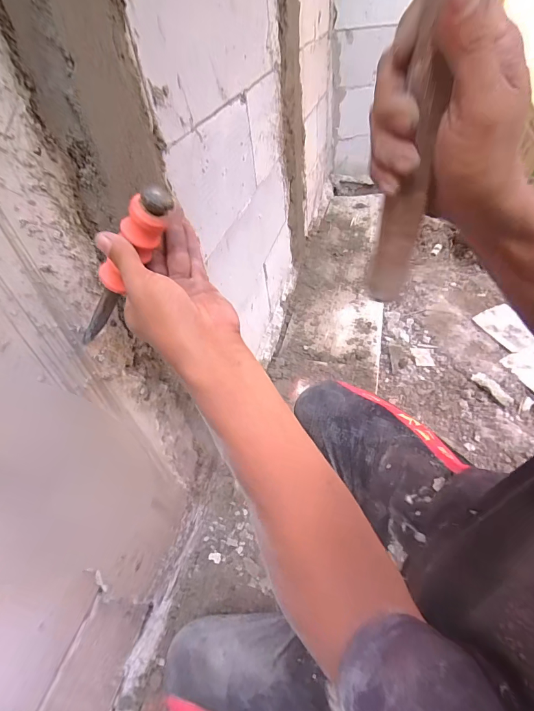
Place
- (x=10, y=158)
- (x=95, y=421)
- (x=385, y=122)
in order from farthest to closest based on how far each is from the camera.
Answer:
(x=95, y=421)
(x=10, y=158)
(x=385, y=122)

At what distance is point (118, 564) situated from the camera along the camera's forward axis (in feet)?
1.681

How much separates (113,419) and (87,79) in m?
0.361

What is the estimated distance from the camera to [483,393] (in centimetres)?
101.7

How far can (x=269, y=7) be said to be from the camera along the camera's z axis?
35.58 inches

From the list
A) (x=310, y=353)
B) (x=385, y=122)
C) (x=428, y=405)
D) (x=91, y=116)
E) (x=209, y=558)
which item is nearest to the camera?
(x=385, y=122)

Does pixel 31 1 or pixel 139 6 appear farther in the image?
pixel 139 6

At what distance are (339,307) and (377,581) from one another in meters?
1.063

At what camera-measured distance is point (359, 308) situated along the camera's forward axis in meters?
1.248

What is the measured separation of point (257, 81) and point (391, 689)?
3.389ft

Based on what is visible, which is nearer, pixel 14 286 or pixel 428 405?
pixel 14 286

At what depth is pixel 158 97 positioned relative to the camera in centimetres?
49.7

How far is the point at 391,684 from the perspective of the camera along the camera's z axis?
0.196 metres

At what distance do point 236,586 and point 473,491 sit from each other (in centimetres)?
45.8

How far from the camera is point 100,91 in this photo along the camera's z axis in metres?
0.370

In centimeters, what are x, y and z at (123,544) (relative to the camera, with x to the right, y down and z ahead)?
(-20.2, 26.6, 52.0)

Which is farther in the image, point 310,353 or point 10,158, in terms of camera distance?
point 310,353

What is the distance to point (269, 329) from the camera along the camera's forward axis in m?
1.149

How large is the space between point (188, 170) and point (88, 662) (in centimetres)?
72.0

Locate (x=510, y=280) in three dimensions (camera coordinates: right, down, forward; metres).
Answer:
(0.195, -0.060, 0.295)

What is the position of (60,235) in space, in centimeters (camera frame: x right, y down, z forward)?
(-20.0, -11.6, 35.8)

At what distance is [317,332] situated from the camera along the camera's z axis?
117.5 centimetres

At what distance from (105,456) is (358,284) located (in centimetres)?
108.8
